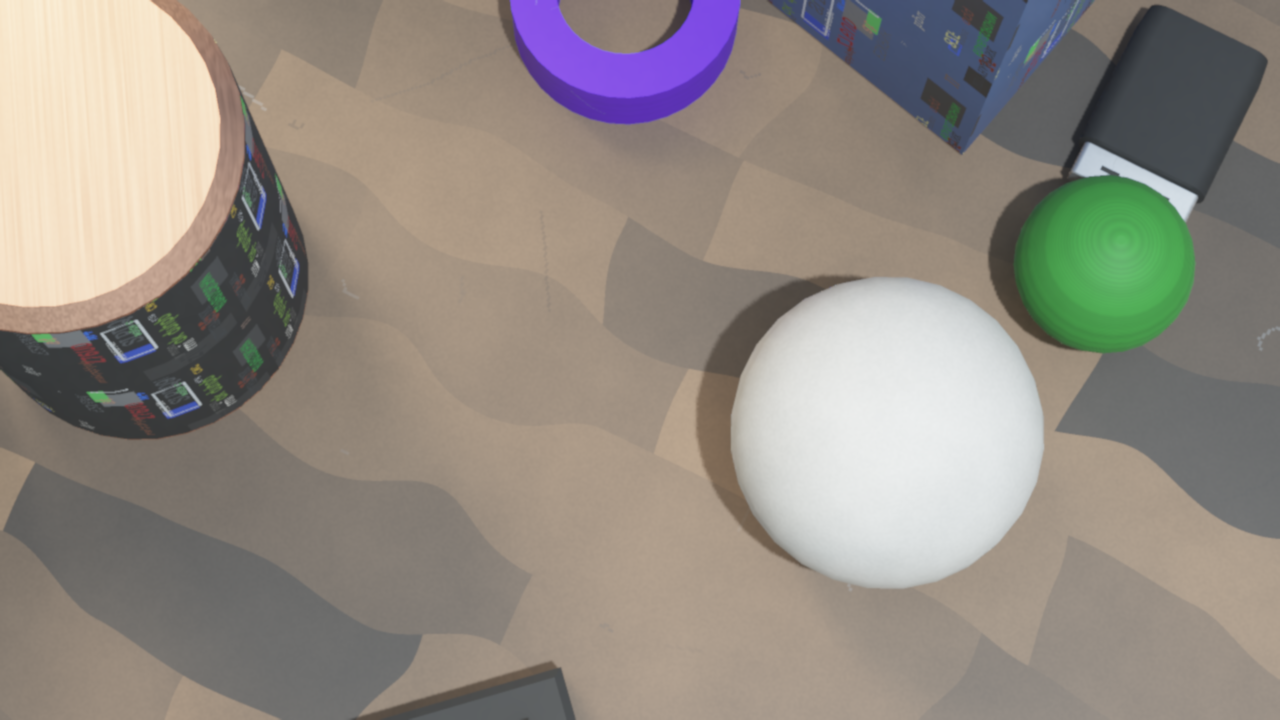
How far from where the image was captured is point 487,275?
1.924 feet

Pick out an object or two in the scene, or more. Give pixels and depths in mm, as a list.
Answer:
- ball (1104, 264): 548 mm

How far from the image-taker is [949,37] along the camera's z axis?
1.773 feet

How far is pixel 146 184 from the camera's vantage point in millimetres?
476

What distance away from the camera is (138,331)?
19.19 inches

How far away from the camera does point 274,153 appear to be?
0.593m

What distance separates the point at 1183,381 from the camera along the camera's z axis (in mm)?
582

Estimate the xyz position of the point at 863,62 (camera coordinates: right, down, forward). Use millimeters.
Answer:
(52, -69, 590)

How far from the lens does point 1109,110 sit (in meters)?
0.585

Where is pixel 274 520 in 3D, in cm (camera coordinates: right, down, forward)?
(-8.2, 3.6, 57.3)

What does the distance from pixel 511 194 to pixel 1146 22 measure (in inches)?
6.02

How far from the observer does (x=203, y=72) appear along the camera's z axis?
1.579ft

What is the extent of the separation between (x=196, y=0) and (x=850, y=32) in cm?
15.5

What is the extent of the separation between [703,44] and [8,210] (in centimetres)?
17.4

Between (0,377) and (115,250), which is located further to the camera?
(0,377)

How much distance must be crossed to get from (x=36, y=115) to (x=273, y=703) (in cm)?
15.2

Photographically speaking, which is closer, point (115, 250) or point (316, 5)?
point (115, 250)

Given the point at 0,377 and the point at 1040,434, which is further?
the point at 0,377
